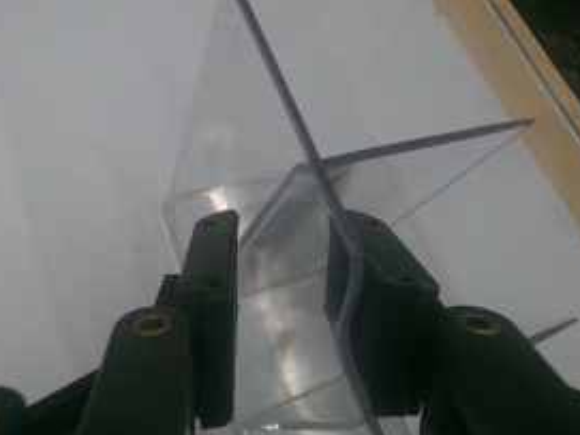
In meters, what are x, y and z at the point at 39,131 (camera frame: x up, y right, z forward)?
(0.032, -0.092, 0.161)

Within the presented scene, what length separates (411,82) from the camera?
0.248 m

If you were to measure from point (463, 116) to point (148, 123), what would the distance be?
6.36 inches

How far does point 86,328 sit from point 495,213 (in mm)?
188

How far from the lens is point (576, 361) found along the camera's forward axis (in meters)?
0.212

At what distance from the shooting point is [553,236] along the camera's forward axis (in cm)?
23.8

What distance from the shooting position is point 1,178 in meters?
0.149

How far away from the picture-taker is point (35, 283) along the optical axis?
0.459 feet

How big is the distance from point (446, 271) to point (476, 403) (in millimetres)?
152

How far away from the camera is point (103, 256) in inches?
5.99

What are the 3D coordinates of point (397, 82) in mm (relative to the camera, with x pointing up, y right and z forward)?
(68, 53, 244)

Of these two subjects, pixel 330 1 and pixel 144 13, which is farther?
pixel 330 1

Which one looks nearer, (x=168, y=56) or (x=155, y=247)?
(x=155, y=247)

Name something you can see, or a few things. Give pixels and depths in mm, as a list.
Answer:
- box (379,91): 237 mm

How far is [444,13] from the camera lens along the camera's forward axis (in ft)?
0.927

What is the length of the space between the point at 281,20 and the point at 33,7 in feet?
0.373

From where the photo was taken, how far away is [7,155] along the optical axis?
0.152 meters

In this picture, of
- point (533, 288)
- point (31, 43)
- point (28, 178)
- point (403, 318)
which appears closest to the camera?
point (403, 318)
